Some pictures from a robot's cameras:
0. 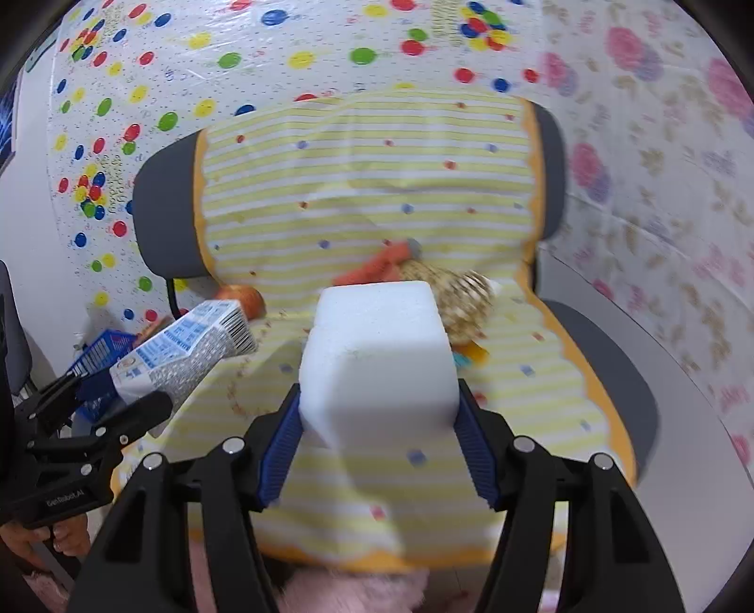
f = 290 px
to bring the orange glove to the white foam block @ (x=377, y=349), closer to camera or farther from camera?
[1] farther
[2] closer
[2]
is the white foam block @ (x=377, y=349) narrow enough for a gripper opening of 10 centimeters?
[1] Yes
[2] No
[1]
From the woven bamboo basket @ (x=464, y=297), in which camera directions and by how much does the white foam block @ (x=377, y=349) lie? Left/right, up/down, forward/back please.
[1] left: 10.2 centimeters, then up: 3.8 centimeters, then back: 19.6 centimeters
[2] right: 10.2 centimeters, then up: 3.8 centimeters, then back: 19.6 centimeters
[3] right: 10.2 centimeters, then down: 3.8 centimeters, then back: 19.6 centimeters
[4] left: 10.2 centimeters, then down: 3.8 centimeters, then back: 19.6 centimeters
[4]
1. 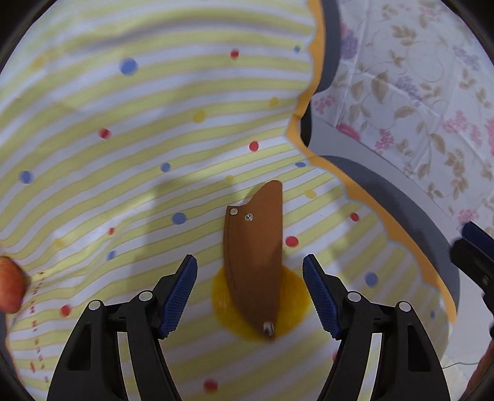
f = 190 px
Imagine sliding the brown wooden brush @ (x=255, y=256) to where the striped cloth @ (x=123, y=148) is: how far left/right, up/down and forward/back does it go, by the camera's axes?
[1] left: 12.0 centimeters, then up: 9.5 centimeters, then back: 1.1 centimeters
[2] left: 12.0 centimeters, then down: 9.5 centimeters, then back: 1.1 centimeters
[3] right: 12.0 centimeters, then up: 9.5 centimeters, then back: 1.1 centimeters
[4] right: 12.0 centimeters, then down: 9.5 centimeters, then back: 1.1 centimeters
[1]
